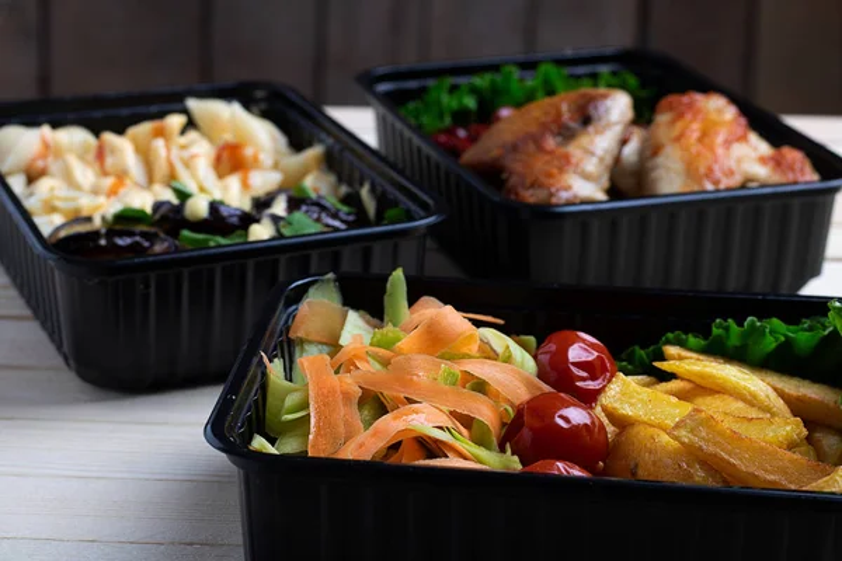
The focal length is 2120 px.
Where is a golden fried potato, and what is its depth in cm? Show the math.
Location: (672, 410)
Endpoints: (599, 397), (806, 436)
Size in the image = sqrt((806 - 599)^2 + (436 - 397)^2) = 211 px
Actual size ≈ 6.5 cm
Depth = focal length * actual size / size in the image = 2120 * 6.5 / 211 = 65.3 cm
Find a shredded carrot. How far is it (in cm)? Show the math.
Location: (432, 394)
Endpoints: (351, 373), (498, 414)
Size in the image = sqrt((498 - 351)^2 + (414 - 373)^2) = 153 px
Actual size ≈ 4.7 cm
Depth = focal length * actual size / size in the image = 2120 * 4.7 / 153 = 65.1 cm
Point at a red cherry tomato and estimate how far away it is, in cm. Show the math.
Location: (556, 432)
Endpoints: (510, 424), (606, 441)
Size in the image = sqrt((606 - 510)^2 + (441 - 424)^2) = 97 px
Actual size ≈ 3.0 cm
Depth = focal length * actual size / size in the image = 2120 * 3.0 / 97 = 65.6 cm
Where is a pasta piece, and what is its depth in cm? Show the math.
Location: (155, 132)
Endpoints: (131, 140), (185, 119)
Size in the image = sqrt((185 - 131)^2 + (140 - 119)^2) = 58 px
Actual size ≈ 2.5 cm
Depth = focal length * actual size / size in the image = 2120 * 2.5 / 58 = 91.4 cm
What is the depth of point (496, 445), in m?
0.644
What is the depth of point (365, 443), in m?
0.626
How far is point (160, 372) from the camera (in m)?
0.761
